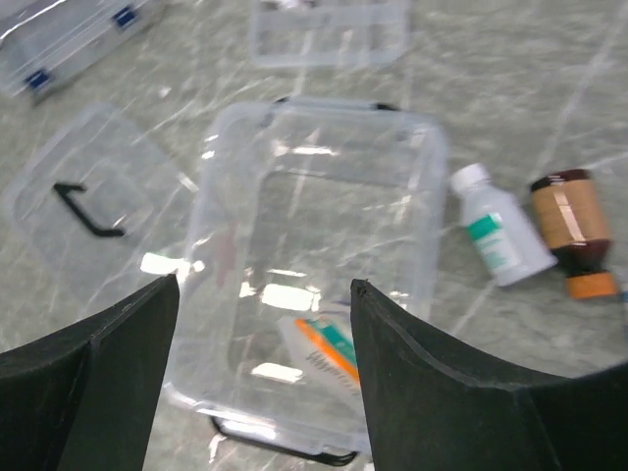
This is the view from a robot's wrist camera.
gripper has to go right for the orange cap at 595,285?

yes

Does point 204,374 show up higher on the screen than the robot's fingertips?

no

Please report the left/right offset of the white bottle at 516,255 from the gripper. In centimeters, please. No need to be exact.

19 centimeters right

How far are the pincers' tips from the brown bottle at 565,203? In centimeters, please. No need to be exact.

30 centimeters

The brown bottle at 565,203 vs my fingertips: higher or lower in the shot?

higher

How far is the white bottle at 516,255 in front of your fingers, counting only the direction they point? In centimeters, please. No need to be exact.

12 centimeters

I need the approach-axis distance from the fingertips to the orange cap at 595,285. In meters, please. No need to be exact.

0.09 meters

